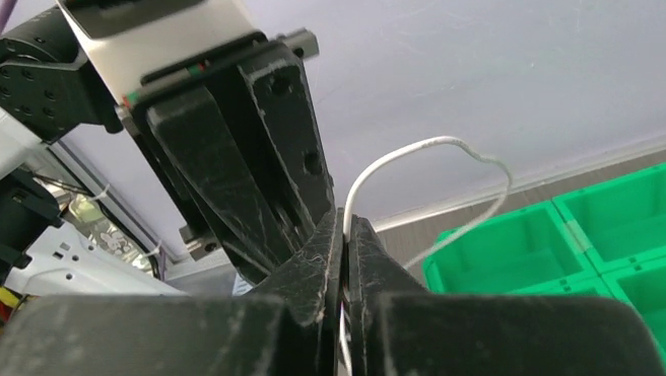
I'm trying to tell which is farther from the camera, the spot at pixel (185, 104) or the spot at pixel (306, 198).
Answer: The spot at pixel (306, 198) is the more distant one.
I'd like the distance from the camera to the spot at pixel (131, 110). In inches, please.
Answer: I'd estimate 5.8 inches.
How far into the scene is the spot at pixel (587, 144), counting from the camera in inches?
Answer: Roughly 27.2 inches from the viewpoint.
Of the spot at pixel (3, 44) and the spot at pixel (551, 231), is the latter farther from the camera? Answer yes or no.
Answer: yes
Any idea how far the spot at pixel (3, 44) is from the spot at pixel (185, 104) in inches?
Answer: Roughly 6.6 inches in a straight line.
How far from the camera would you say the spot at pixel (23, 205) is in inches?
Answer: The spot at pixel (23, 205) sits about 15.8 inches away.
